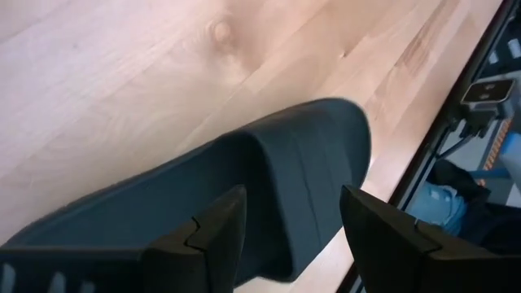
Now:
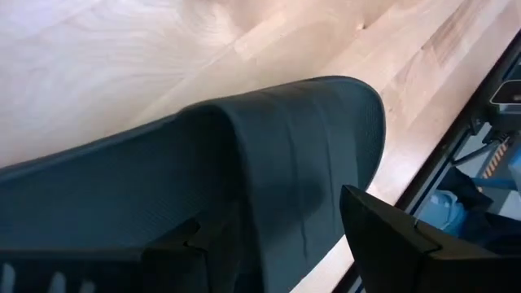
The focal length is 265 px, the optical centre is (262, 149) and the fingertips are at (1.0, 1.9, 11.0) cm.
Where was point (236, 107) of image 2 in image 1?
[260, 132]
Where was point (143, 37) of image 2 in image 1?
[180, 86]
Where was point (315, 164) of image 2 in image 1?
[318, 171]
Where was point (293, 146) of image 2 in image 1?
[299, 156]
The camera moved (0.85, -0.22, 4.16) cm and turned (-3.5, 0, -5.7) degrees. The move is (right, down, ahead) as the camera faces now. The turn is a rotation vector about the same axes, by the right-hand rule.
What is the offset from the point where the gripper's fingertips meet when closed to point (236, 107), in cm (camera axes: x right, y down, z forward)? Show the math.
In image 1: (260, 132)
Lens distortion: small
Without the rotation = (260, 132) rotated by (3.5, 0, 5.7) degrees = (263, 116)
Shift in x = 263 - 236 = 27 px
Pixels from centre = 263 - 262 = 1 px
Depth = (focal length × move right - pixels from centre × move ahead) / shift = (265 × 0.85 - 1 × 4.16) / 27 = (225.25 - 4.16) / 27 = 221.09 / 27 = 8.2 cm
Right of the camera = (x - centre x) × depth / focal length = (236 - 262) × 8.2 / 265 = -0.8 cm
Down from the camera = (y - centre y) × depth / focal length = (107 - 149) × 8.2 / 265 = -1.3 cm
Offset = (right, down, depth) - fingertips = (-0.8, -1.3, 8.2) - (1.0, 1.9, 11.0) = (-1.8, -3.2, -2.8) cm
If I closed now, would that point be between the fingertips? no
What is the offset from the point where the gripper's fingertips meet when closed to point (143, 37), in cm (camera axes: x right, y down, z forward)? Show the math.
In image 1: (180, 86)
Lens distortion: small
Without the rotation = (180, 86) rotated by (3.5, 0, 5.7) degrees = (186, 61)
Shift in x = 186 - 143 = 43 px
Pixels from centre = 186 - 262 = -76 px
Depth = (focal length × move right - pixels from centre × move ahead) / shift = (265 × 0.85 - (-76) × 4.16) / 43 = (225.25 - (-316.16)) / 43 = 541.41 / 43 = 12.6 cm
Right of the camera = (x - centre x) × depth / focal length = (143 - 262) × 12.6 / 265 = -5.7 cm
Down from the camera = (y - centre y) × depth / focal length = (37 - 149) × 12.6 / 265 = -5.3 cm
Offset = (right, down, depth) - fingertips = (-5.7, -5.3, 12.6) - (1.0, 1.9, 11.0) = (-6.7, -7.2, 1.6) cm
If I closed now, would that point be between the fingertips? no
